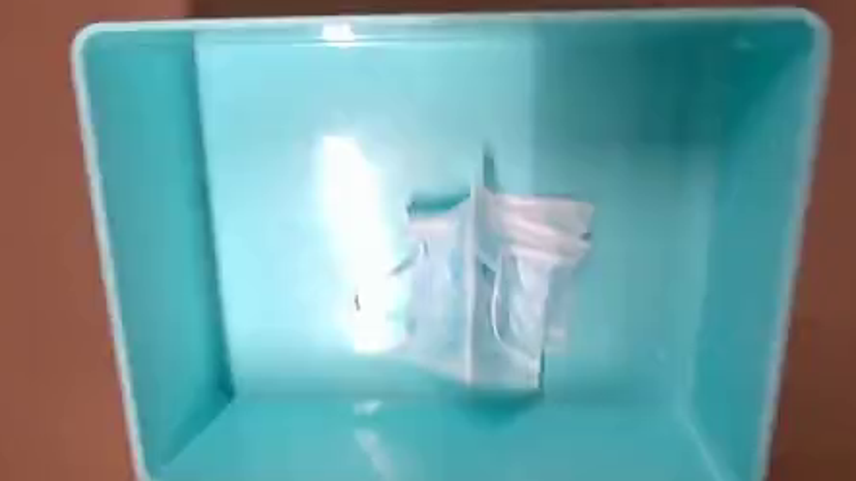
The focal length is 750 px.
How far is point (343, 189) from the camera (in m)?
0.44
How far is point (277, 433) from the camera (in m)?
0.46
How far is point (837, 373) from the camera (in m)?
0.45
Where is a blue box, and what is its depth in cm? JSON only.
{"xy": [150, 320], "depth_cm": 40.5}
